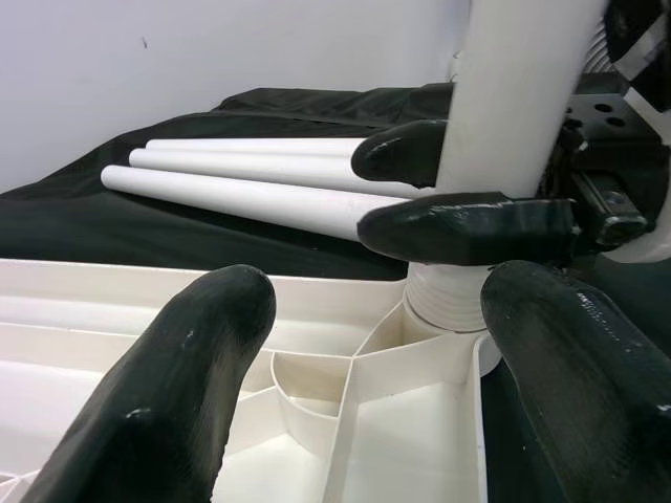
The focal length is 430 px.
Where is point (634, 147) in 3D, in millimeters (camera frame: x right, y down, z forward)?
(94, -32, 137)

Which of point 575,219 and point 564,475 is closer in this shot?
point 564,475

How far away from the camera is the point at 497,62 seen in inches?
4.93

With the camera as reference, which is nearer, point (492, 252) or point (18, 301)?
point (492, 252)

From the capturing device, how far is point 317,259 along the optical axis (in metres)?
0.29

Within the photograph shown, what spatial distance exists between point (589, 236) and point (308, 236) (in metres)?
0.21

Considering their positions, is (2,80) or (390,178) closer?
(390,178)

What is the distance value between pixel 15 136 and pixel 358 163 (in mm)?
461

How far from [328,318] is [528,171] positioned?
0.14m

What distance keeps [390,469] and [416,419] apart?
0.02 meters

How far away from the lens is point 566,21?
0.375ft

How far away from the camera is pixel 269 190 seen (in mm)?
334

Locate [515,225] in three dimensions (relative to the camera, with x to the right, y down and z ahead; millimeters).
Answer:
(56, -7, 138)

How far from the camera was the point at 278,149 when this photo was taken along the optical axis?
405mm

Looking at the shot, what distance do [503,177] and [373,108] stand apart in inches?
17.85

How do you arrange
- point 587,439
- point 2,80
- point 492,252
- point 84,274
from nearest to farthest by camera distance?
1. point 587,439
2. point 492,252
3. point 84,274
4. point 2,80

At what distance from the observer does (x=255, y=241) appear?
1.041ft

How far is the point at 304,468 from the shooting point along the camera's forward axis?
179mm

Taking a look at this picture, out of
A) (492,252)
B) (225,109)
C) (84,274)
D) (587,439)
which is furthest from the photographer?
(225,109)

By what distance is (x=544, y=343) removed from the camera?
0.250ft

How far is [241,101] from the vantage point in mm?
676

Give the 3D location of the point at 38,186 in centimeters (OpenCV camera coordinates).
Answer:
(-32.8, -6.8, 46.1)

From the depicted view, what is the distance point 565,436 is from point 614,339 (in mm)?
19
